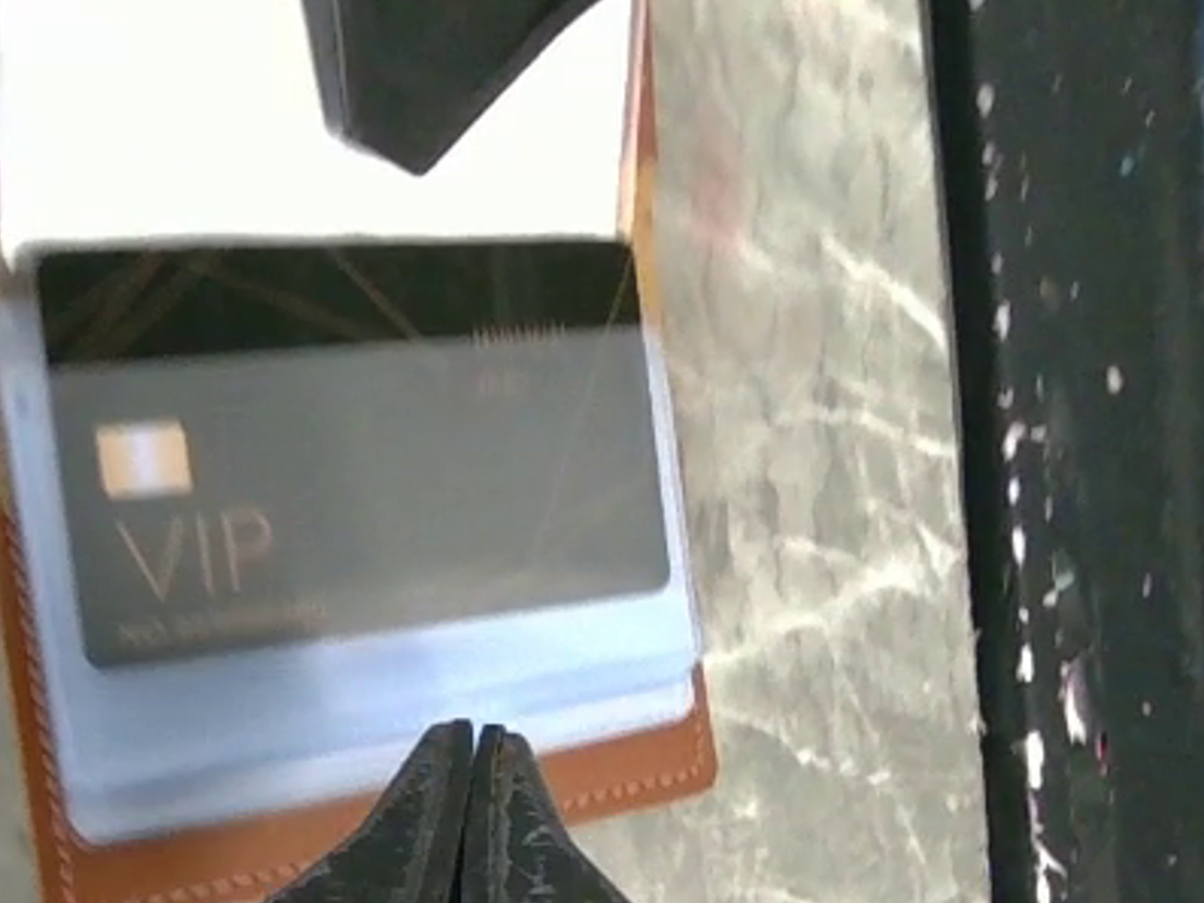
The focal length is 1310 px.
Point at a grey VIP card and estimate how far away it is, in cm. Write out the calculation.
Pixel: (356, 489)
Edges: (67, 519), (656, 444)
Apparent size = sqrt((656 - 67)**2 + (519 - 444)**2) = 594 px
Actual size ~ 8.5 cm
Depth = focal length * actual size / apparent size = 1310 * 8.5 / 594 = 18.7 cm
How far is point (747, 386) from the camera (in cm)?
22.1
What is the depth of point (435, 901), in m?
0.094
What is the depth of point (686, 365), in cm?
21.6
